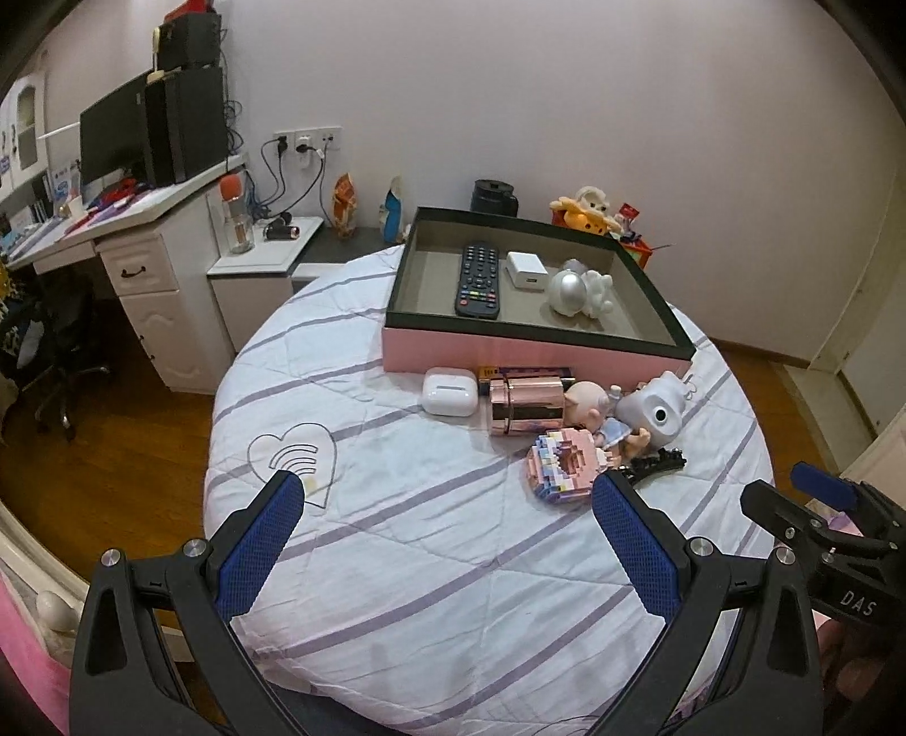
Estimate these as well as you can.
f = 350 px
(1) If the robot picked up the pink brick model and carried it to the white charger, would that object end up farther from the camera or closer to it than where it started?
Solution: Farther.
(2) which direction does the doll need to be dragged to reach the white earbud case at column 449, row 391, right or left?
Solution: Left.
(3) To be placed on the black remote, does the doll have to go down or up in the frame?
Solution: Up.
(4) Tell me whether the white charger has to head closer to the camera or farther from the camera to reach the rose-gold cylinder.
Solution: Closer.
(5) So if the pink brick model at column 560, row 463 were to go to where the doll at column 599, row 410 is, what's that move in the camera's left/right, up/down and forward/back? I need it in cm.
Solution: Right 3.7cm / up 3.4cm / forward 1.9cm.
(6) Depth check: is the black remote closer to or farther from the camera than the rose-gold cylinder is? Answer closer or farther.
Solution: Farther.
